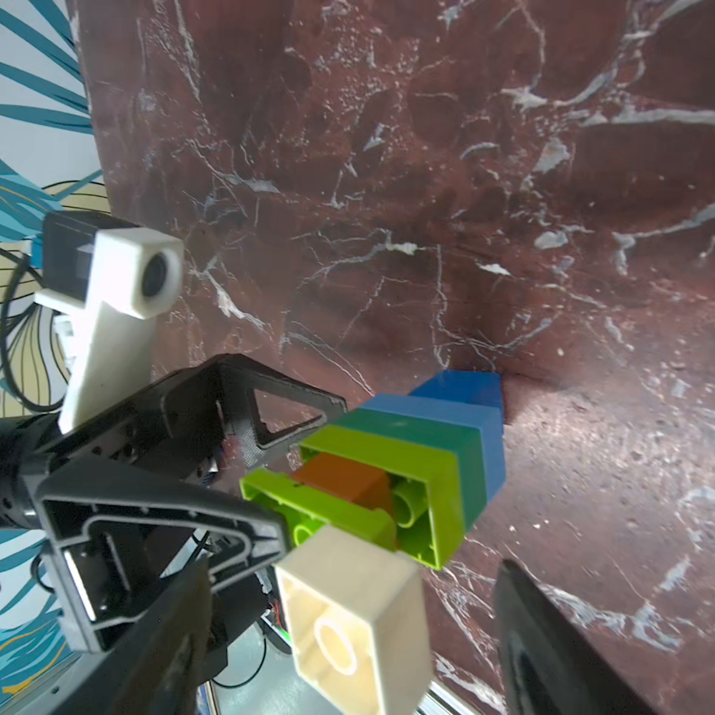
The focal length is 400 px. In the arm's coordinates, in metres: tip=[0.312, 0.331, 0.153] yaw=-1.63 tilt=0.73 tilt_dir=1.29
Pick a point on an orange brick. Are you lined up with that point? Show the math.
Orange brick: pixel (348, 480)
Spot straight below the gripper: (367, 565)
Gap right in the picture ≈ -0.029 m
Gap up in the picture ≈ -0.005 m (measured parallel to the ground, though from here the point appears above the landing spot)
Picture right, in the arm's axes = (cos(yaw), sin(yaw)) = (cos(-1.63), sin(-1.63)) = (-0.059, -0.998)
Picture up, in the arm's axes = (-sin(yaw), cos(yaw)) = (0.998, -0.059)
Move = gap right * picture right + gap up * picture up = -0.029 * (-0.059, -0.998) + (-0.005) * (0.998, -0.059) = (-0.003, 0.029) m
New position = tip + move = (0.312, 0.331) + (-0.003, 0.029) = (0.309, 0.360) m
Length of the move = sqrt((-0.003)^2 + 0.029^2) = 0.029 m
Lined up (within 0.02 m)? 0.029 >= 0.02, so no
